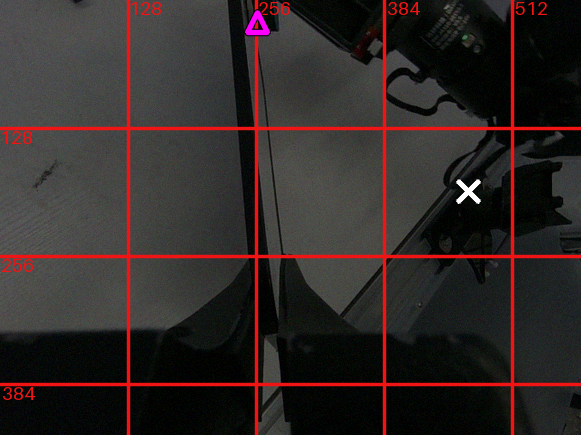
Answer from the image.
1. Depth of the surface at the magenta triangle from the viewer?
22.3cm.
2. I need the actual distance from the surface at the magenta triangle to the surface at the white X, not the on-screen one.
47.2cm.
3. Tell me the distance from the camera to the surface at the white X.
57.1cm.
